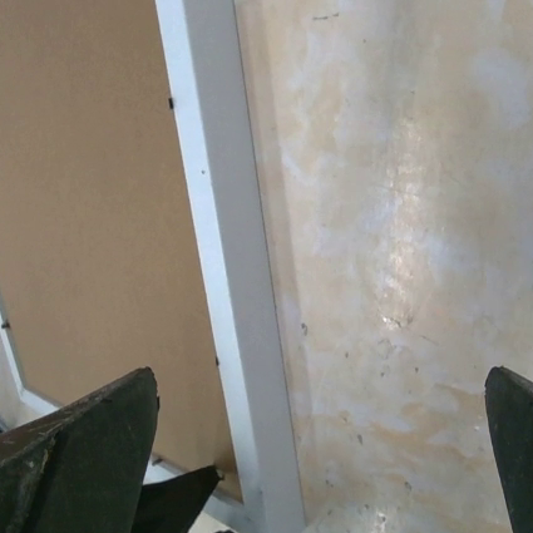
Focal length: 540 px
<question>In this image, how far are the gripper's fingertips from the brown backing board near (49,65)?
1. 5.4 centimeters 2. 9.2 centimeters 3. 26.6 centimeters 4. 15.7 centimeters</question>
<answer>3. 26.6 centimeters</answer>
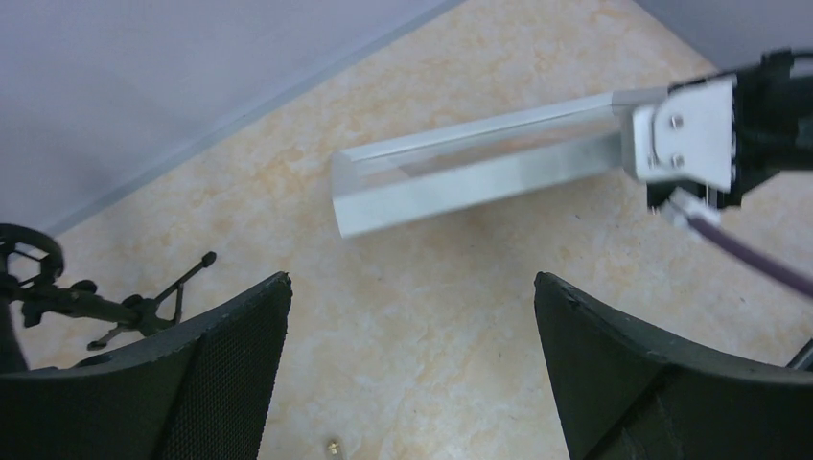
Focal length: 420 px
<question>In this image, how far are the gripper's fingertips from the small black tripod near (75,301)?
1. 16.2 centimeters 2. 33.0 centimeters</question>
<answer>2. 33.0 centimeters</answer>
